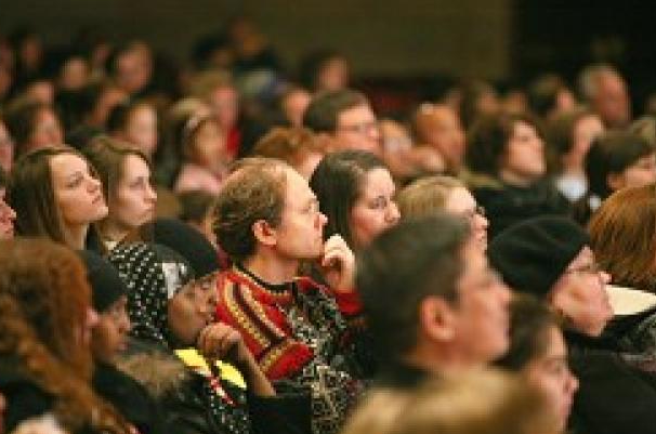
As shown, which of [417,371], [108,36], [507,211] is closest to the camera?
[417,371]

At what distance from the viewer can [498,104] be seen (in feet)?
66.7

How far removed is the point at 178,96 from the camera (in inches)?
882

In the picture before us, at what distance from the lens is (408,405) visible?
241 inches

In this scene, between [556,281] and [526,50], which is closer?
[556,281]

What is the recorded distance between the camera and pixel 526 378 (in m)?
7.82

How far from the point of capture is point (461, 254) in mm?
7498

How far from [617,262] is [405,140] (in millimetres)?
8537

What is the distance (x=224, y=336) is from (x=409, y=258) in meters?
1.86

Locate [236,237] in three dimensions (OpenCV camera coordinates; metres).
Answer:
(-0.29, 0.07, 10.23)

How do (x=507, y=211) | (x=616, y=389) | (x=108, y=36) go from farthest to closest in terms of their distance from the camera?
(x=108, y=36), (x=507, y=211), (x=616, y=389)

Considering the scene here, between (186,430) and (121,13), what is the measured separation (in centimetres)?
2123

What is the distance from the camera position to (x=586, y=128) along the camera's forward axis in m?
18.3

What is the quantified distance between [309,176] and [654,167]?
2.59 m

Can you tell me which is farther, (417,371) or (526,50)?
(526,50)

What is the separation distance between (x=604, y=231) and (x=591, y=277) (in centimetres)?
158

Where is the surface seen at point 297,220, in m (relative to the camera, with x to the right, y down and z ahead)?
(-0.10, 0.01, 10.21)

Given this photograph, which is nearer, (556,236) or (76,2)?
(556,236)

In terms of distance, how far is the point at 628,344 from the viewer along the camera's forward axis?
32.5 feet

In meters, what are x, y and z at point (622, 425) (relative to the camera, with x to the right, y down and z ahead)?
(0.80, 0.57, 8.73)

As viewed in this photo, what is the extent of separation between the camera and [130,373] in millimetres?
8780

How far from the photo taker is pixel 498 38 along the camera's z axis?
2965 cm

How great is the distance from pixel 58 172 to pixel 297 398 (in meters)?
2.05
